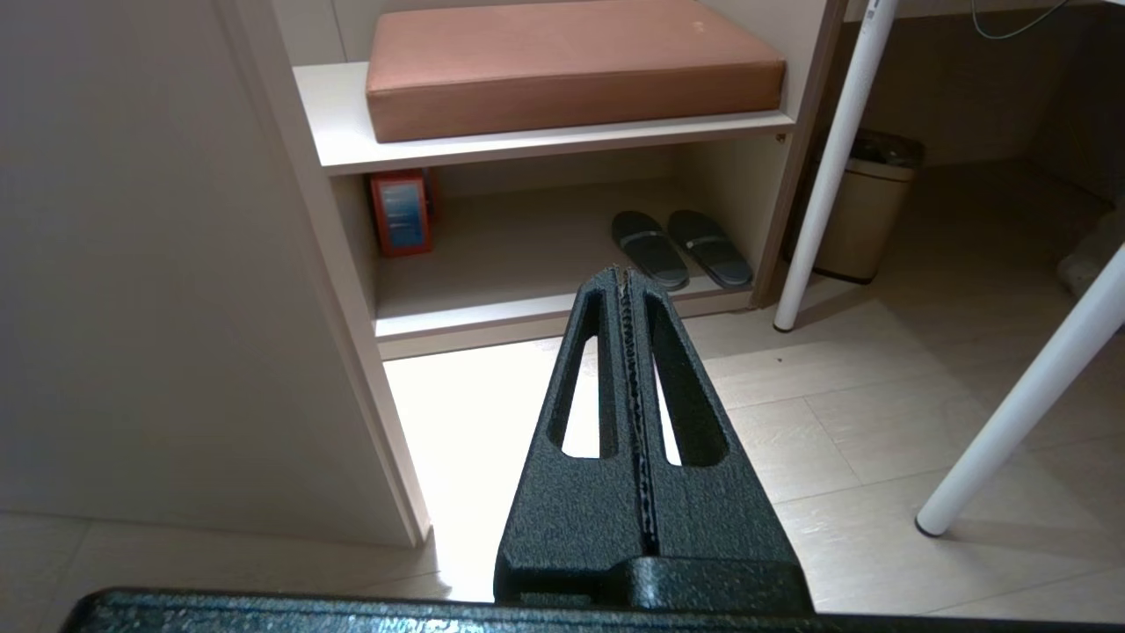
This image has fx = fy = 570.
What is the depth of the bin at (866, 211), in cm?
123.3
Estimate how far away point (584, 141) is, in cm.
90.9
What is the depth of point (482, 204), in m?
1.430
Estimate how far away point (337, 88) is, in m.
1.078
